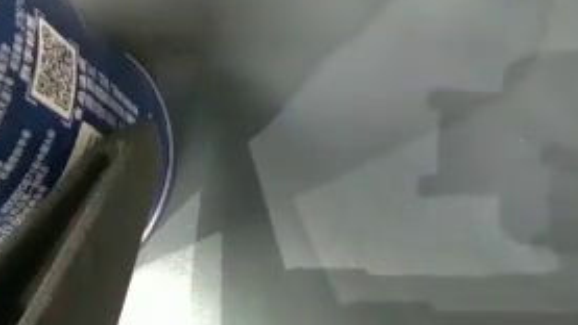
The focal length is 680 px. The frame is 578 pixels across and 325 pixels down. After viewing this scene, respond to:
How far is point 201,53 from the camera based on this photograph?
0.177 metres

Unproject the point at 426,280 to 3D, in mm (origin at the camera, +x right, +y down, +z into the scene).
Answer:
(32, 27, 157)

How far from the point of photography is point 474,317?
15.4 cm

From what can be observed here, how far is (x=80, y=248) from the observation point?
10.0 cm

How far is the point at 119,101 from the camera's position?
0.142 meters

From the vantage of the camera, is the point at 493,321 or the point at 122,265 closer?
the point at 122,265

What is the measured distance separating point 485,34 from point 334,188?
55 millimetres

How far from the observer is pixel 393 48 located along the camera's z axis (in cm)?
17.3

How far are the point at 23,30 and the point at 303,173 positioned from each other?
76 millimetres

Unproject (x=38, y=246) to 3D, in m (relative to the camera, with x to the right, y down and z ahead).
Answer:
(-0.034, 0.012, 0.100)

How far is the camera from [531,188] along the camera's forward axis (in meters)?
0.160

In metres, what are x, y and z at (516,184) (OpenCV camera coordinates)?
(0.055, 0.005, 0.161)

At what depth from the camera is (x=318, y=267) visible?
160 millimetres

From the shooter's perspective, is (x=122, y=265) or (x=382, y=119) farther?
(x=382, y=119)

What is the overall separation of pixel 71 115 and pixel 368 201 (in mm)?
71

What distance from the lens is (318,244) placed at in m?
0.162

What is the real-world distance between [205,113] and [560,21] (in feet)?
0.304

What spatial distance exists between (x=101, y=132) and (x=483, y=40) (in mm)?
96

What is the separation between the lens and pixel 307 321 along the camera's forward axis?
15.7 centimetres

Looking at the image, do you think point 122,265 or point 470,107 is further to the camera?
point 470,107

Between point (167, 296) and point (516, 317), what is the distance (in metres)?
0.080
